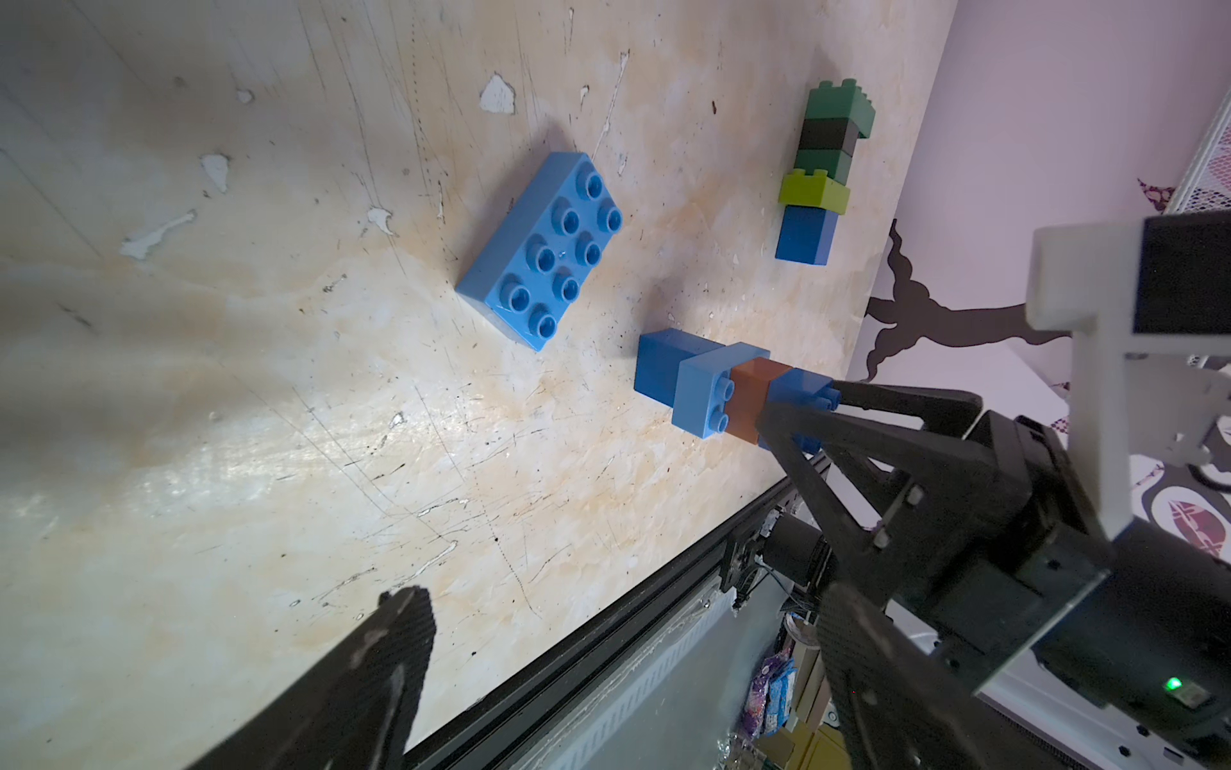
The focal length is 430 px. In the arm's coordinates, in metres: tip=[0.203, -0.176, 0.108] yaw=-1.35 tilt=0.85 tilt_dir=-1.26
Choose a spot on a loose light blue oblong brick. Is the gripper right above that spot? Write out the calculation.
Loose light blue oblong brick: at (543, 250)
Where the gripper would land: (414, 444)
Error right in the image ≈ 0.046 m
Error up in the image ≈ 0.062 m
Image right, in the arm's axes = (cos(yaw), sin(yaw)) = (cos(-1.35), sin(-1.35)) = (0.219, -0.976)
Image up, in the arm's axes = (-sin(yaw), cos(yaw)) = (0.976, 0.219)
Move = error right × image right + error up × image up = 0.046 × (0.219, -0.976) + 0.062 × (0.976, 0.219) = (0.071, -0.031) m
New position = tip + move = (0.203, -0.176) + (0.071, -0.031) = (0.274, -0.207) m
Length of the move = √(0.071² + (-0.031)²) = 0.077 m
Lined up (within 0.02 m)? 0.077 ≥ 0.02, so no
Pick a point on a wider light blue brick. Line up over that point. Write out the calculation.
Wider light blue brick: at (706, 393)
Where the gripper would land: (414, 444)
Error right in the image ≈ 0.110 m
Error up in the image ≈ -0.003 m
Image right, in the arm's axes = (cos(yaw), sin(yaw)) = (cos(-1.35), sin(-1.35)) = (0.219, -0.976)
Image up, in the arm's axes = (-sin(yaw), cos(yaw)) = (0.976, 0.219)
Move = error right × image right + error up × image up = 0.110 × (0.219, -0.976) + (-0.003) × (0.976, 0.219) = (0.021, -0.108) m
New position = tip + move = (0.203, -0.176) + (0.021, -0.108) = (0.224, -0.284) m
Length of the move = √(0.021² + (-0.108)²) = 0.110 m
Already lined up (within 0.02 m)? 0.110 ≥ 0.02, so no
